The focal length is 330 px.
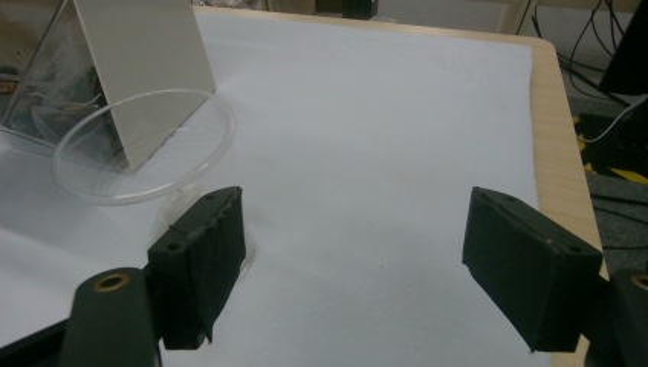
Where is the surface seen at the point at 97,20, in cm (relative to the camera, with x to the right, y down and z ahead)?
(-13.9, -10.0, 20.2)

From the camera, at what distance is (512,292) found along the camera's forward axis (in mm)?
79

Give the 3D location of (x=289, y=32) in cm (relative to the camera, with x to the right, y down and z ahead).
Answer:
(-4.3, -18.9, 41.7)

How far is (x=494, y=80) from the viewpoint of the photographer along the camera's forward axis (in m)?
0.328

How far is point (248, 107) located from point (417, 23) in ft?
6.372

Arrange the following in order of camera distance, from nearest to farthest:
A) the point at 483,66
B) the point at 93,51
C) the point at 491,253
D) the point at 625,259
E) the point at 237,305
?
the point at 491,253 < the point at 237,305 < the point at 93,51 < the point at 483,66 < the point at 625,259

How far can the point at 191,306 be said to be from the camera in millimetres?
69

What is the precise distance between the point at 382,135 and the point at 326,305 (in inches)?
5.90

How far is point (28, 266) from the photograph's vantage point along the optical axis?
0.664 feet

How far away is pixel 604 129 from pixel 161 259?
1.727 metres

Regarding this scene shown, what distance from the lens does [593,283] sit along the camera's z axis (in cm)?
6.6

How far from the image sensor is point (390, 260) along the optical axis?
197 mm

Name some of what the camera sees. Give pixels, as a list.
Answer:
- clear cup [145,146]

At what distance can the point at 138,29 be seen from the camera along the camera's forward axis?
231mm

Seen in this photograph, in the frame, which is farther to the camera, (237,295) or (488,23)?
(488,23)

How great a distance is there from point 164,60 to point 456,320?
0.887ft

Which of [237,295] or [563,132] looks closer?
[237,295]

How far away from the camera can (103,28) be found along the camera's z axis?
20.6 cm
